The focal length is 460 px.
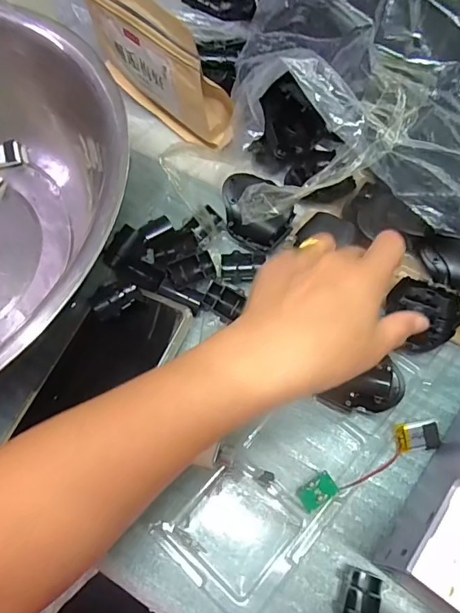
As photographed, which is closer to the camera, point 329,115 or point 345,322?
point 345,322

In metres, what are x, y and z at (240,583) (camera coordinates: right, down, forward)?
(0.007, 0.180, 0.289)

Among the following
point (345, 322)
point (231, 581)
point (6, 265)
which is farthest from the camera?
point (6, 265)

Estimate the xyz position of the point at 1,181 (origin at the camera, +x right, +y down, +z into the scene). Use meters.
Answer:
(-0.212, -0.116, 0.435)

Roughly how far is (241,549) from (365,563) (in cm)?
8.1

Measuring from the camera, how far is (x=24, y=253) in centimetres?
40.3

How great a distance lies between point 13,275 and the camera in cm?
39.8

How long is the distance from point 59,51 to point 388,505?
15.29 inches

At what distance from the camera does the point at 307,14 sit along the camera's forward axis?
427 mm

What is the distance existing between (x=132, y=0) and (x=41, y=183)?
17.1 cm

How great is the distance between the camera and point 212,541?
0.992ft

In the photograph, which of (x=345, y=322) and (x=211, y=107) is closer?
(x=345, y=322)

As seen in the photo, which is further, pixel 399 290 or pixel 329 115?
pixel 399 290

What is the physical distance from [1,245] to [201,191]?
0.185 metres

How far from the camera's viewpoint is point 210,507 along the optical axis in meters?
0.312

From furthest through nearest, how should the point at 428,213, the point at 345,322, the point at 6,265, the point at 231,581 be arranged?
the point at 6,265 > the point at 428,213 > the point at 231,581 > the point at 345,322

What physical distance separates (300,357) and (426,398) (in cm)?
14.7

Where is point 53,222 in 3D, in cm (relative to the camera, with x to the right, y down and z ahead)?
(-15.7, -7.4, 41.4)

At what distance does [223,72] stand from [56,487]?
377 millimetres

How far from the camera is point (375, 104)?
0.329 metres

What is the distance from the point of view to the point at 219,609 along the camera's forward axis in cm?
28.4

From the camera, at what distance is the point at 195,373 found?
23.9 cm

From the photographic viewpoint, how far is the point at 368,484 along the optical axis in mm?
313
